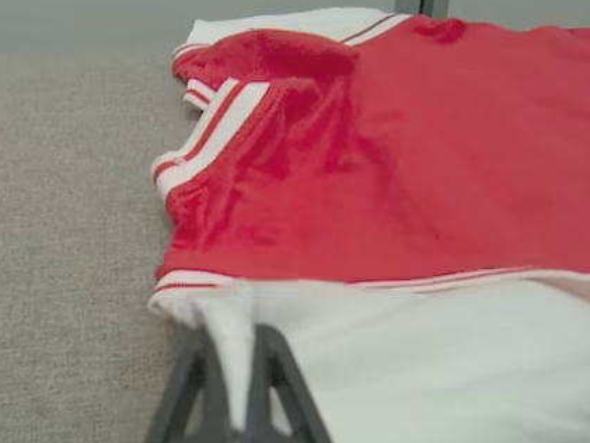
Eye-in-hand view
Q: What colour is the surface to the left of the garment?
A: The surface is grey.
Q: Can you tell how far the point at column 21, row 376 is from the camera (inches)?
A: 8.0
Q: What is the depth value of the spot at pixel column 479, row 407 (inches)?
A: 5.6
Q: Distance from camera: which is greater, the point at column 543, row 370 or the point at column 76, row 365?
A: point at column 76, row 365
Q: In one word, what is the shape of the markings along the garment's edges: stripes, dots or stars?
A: Stripes
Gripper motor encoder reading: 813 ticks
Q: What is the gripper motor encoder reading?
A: The gripper motor encoder reads 813 ticks.
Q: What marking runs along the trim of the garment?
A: The trim has red and white stripes.
